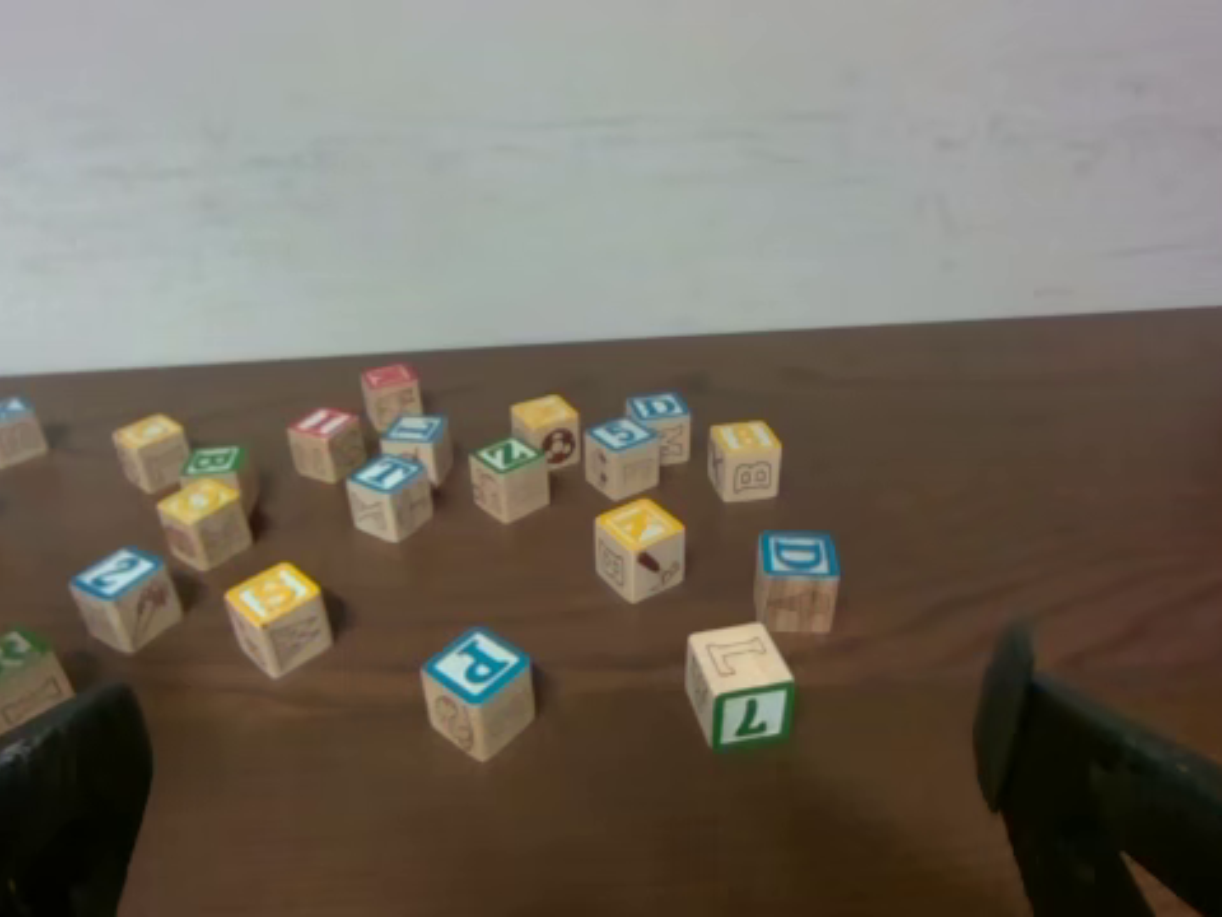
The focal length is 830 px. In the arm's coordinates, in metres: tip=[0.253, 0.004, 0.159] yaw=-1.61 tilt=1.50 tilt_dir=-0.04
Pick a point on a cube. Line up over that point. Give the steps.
Cube: pixel (737, 676)
Where the gripper would land: below the picture
Offset right in the picture ≈ 0.052 m
Offset up in the picture ≈ 0.151 m
Picture right, in the arm's axes = (cos(yaw), sin(yaw)) = (cos(-1.61), sin(-1.61)) = (-0.039, -0.999)
Picture up, in the arm's axes = (-sin(yaw), cos(yaw)) = (0.999, -0.039)
Move = offset right × picture right + offset up × picture up = 0.052 × (-0.039, -0.999) + 0.151 × (0.999, -0.039) = (0.149, -0.058) m
Goal = tip + move = (0.253, 0.004) + (0.149, -0.058) = (0.402, -0.054) m
Distance to move = √(0.149² + (-0.058)²) = 0.160 m
Lined up before the move (within 0.02 m)? 0.160 ≥ 0.02, so no
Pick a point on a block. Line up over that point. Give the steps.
Block: pixel (477, 673)
Where the gripper would land: below the picture
Offset right in the picture ≈ -0.039 m
Offset up in the picture ≈ 0.156 m
Picture right, in the arm's axes = (cos(yaw), sin(yaw)) = (cos(-1.61), sin(-1.61)) = (-0.039, -0.999)
Picture up, in the arm's axes = (-sin(yaw), cos(yaw)) = (0.999, -0.039)
Move = offset right × picture right + offset up × picture up = -0.039 × (-0.039, -0.999) + 0.156 × (0.999, -0.039) = (0.157, 0.033) m
Goal = tip + move = (0.253, 0.004) + (0.157, 0.033) = (0.410, 0.037) m
Distance to move = √(0.157² + 0.033²) = 0.160 m
Lined up before the move (within 0.02 m)? 0.160 ≥ 0.02, so no
